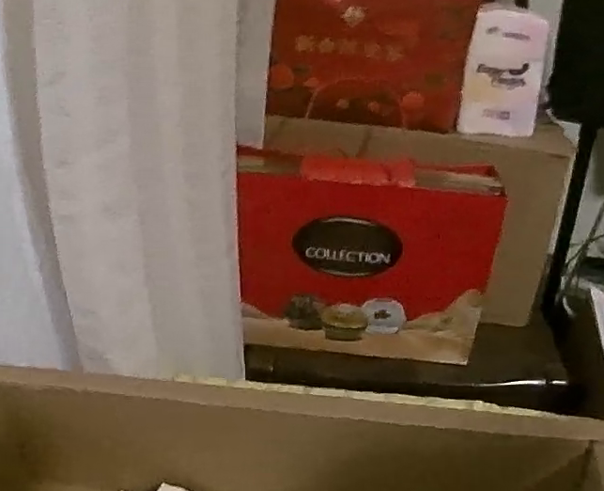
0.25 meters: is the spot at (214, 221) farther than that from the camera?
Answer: yep
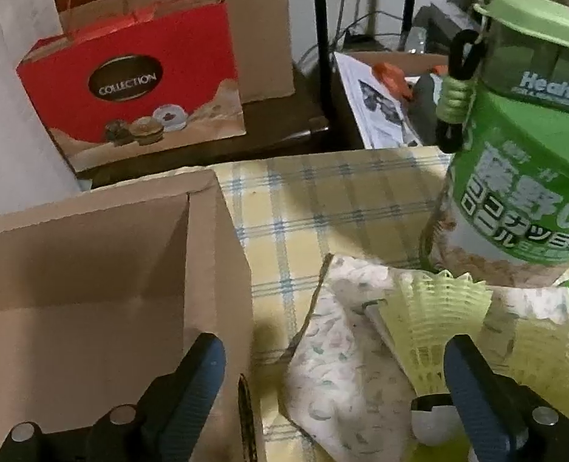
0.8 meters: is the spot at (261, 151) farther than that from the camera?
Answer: nope
